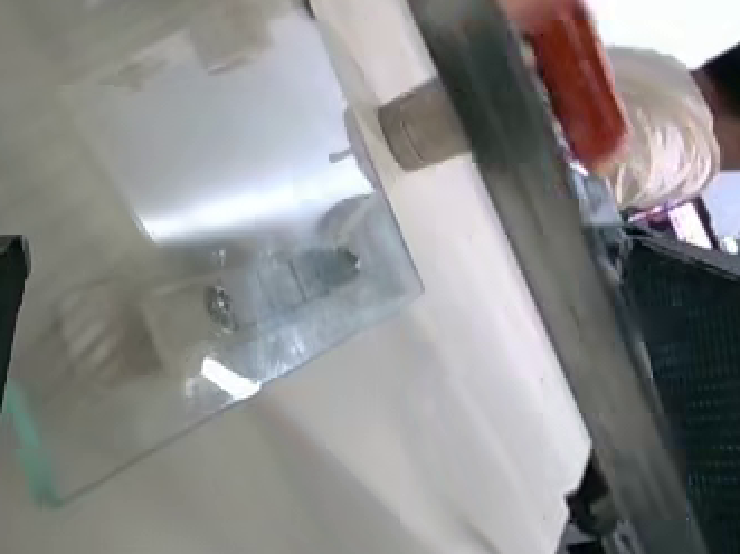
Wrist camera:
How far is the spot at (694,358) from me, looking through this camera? roughly 8.8 cm
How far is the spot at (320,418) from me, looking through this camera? roughly 25.7 cm
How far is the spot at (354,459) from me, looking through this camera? roughly 26.9 cm
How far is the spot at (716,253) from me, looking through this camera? roughly 9.4 cm
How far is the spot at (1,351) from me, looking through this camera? roughly 9.2 cm
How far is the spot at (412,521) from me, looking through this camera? roughly 29.6 cm
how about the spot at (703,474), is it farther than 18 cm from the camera no
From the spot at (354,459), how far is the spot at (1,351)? roughly 18.6 cm
